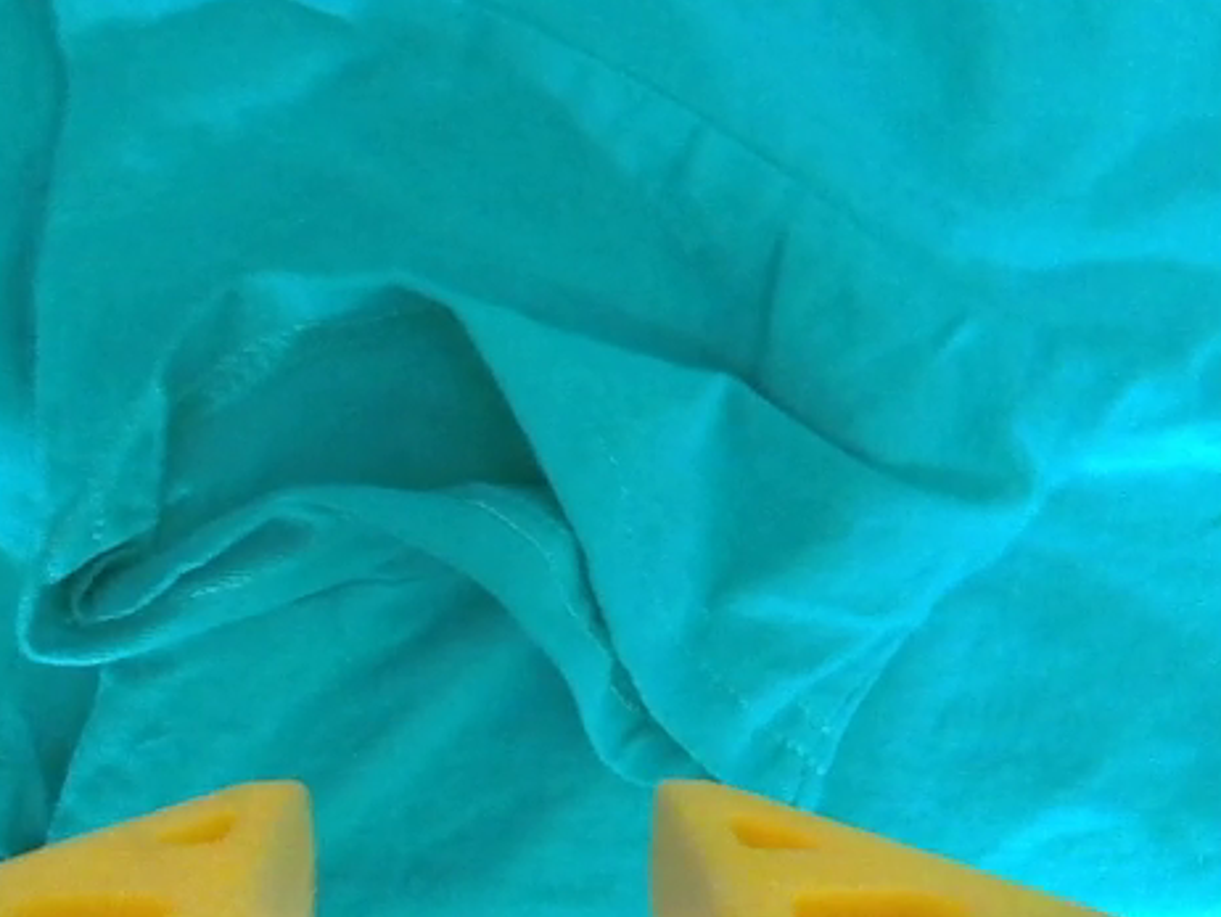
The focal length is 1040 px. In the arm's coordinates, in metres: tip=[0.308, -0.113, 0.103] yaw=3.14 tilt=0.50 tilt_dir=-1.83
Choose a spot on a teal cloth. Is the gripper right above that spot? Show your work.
Teal cloth: pixel (585, 307)
Where the gripper would land: (422, 691)
Offset right in the picture ~ 0.024 m
Offset up in the picture ~ 0.058 m
Picture right, in the arm's axes = (cos(yaw), sin(yaw)) = (cos(3.14), sin(3.14)) = (-1.000, 0.002)
Picture up, in the arm's axes = (-sin(yaw), cos(yaw)) = (-0.002, -1.000)
Move = offset right * picture right + offset up * picture up = 0.024 * (-1.000, 0.002) + 0.058 * (-0.002, -1.000) = (-0.024, -0.058) m
New position = tip + move = (0.308, -0.113) + (-0.024, -0.058) = (0.284, -0.171) m
Distance to move = sqrt((-0.024)**2 + (-0.058)**2) = 0.063 m
Lined up (within 0.02 m)? 0.063 >= 0.02, so no
